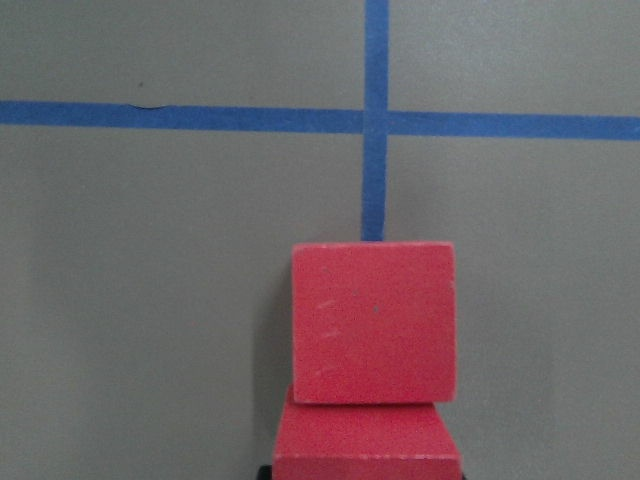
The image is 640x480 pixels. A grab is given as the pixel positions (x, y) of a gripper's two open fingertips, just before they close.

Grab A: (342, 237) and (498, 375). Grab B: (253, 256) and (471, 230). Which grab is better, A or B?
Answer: B

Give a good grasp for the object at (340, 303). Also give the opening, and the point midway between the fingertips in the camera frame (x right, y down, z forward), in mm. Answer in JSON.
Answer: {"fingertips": [[269, 309], [462, 309]], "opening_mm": 74, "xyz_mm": [17, 27, 176]}

